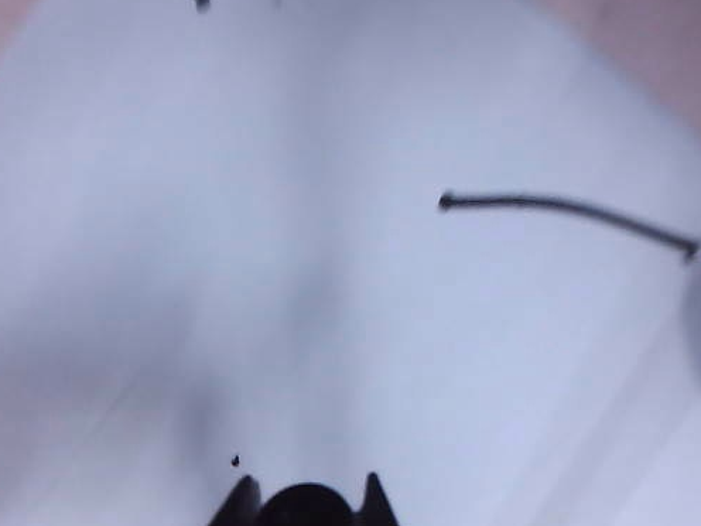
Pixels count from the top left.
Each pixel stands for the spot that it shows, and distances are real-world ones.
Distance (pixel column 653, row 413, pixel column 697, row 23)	119 millimeters
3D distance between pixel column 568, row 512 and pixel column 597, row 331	61 millimeters
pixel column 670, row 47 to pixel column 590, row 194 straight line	48 millimeters
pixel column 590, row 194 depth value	193 millimeters
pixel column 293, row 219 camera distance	201 millimeters
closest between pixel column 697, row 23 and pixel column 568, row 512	pixel column 697, row 23
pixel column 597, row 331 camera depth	200 millimeters
